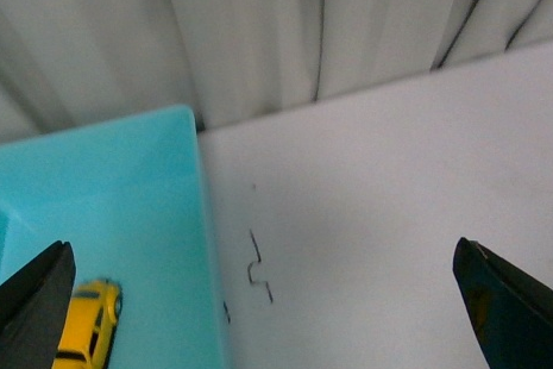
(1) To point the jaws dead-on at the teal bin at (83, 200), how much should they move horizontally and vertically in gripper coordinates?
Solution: Left by 15 cm, down by 23 cm.
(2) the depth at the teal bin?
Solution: 50 cm.
